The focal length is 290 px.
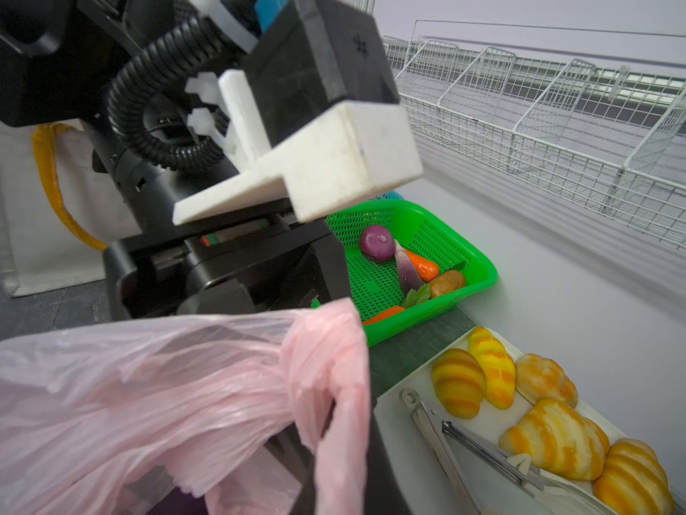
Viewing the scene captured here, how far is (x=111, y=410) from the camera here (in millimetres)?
76

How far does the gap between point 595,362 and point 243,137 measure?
55.8cm

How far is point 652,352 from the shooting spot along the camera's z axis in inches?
14.78

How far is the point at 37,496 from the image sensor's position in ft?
0.233

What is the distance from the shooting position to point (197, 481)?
86mm

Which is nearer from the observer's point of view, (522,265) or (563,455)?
(563,455)

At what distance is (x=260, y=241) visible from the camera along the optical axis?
12.6 centimetres

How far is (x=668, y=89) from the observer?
31.5cm

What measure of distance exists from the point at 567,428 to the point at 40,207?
0.669 metres

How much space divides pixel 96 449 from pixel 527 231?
1.833 feet

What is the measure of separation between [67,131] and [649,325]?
2.349 feet

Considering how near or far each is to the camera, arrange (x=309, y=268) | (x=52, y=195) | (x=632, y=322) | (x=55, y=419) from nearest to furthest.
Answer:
1. (x=55, y=419)
2. (x=309, y=268)
3. (x=52, y=195)
4. (x=632, y=322)

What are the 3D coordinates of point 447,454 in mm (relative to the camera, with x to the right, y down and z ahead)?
(107, 188, 299)

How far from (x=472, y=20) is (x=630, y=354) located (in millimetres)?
550

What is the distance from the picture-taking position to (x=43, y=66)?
0.394 ft

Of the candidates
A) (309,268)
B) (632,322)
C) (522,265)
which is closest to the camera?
(309,268)

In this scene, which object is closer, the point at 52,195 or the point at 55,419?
the point at 55,419

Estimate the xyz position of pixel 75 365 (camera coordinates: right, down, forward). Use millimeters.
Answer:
(-65, 24, 72)

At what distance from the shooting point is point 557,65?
0.395m

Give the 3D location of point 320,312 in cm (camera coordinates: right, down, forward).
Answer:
(-0.6, 1.5, 8.4)

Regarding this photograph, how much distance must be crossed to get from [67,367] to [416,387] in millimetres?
385

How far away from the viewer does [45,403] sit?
0.070 meters

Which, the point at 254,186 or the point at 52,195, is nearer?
the point at 254,186
